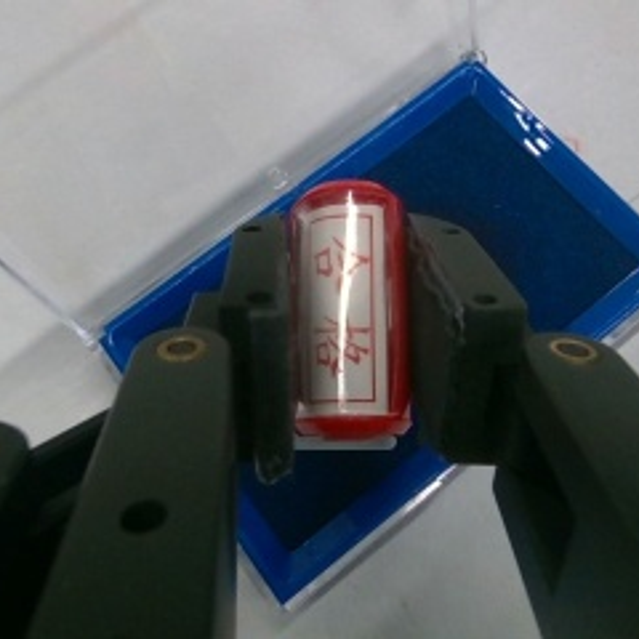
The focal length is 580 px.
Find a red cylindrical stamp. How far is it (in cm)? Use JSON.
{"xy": [347, 216], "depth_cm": 10.6}
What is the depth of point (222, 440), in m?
0.06
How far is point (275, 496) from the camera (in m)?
0.14
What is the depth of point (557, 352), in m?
0.08
